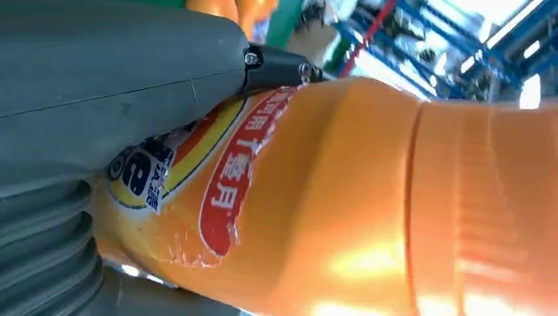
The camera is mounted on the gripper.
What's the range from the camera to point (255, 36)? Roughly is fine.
Around 54 centimeters.
